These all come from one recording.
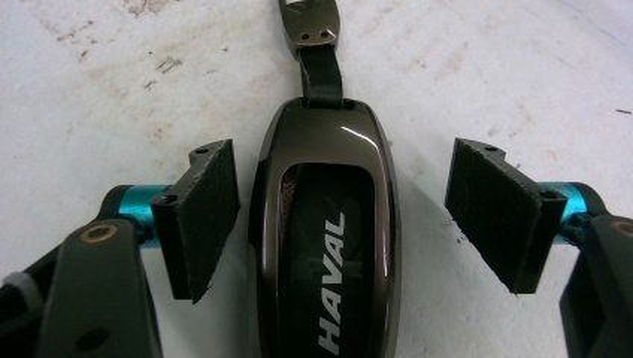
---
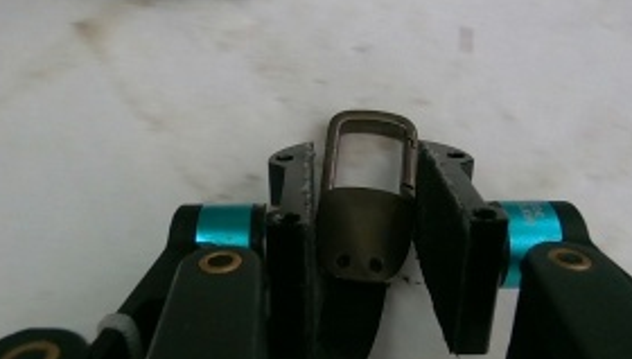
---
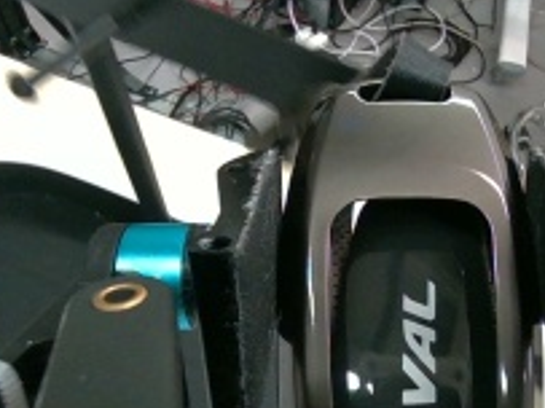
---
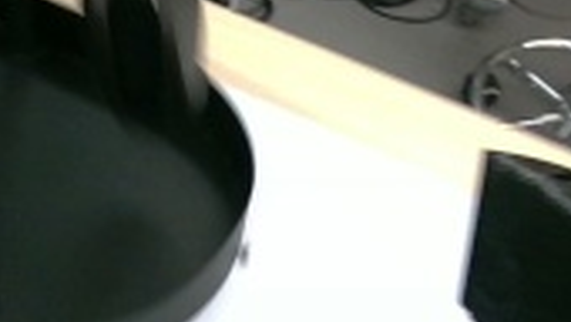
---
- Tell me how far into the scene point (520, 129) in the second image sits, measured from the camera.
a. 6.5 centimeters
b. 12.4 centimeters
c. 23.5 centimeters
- b
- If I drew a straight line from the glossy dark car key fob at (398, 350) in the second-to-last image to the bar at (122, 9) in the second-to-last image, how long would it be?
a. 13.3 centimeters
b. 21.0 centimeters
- a
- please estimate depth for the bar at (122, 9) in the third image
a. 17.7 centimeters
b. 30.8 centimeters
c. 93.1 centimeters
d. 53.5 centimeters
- a
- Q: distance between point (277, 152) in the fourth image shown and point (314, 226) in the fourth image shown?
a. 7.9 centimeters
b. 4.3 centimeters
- b
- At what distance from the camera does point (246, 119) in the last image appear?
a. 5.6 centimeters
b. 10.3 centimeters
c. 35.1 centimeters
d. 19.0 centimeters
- c
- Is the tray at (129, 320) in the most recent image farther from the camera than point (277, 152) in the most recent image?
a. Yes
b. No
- b
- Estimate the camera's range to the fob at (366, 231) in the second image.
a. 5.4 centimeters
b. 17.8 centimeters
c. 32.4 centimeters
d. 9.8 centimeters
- d
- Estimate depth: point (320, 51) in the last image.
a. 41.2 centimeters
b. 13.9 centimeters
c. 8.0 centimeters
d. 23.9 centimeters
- a
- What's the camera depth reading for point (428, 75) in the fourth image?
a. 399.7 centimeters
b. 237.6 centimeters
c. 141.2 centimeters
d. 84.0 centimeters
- c
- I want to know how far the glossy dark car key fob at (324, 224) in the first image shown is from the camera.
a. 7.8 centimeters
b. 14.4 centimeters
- a
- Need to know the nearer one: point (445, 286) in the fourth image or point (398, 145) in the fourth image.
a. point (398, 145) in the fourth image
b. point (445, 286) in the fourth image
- b
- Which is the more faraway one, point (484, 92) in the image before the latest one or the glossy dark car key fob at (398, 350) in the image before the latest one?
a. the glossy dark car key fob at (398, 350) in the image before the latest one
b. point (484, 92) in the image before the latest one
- b
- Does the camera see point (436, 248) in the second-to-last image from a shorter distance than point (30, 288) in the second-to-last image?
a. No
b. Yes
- b
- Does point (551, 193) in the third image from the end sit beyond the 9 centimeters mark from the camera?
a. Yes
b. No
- a
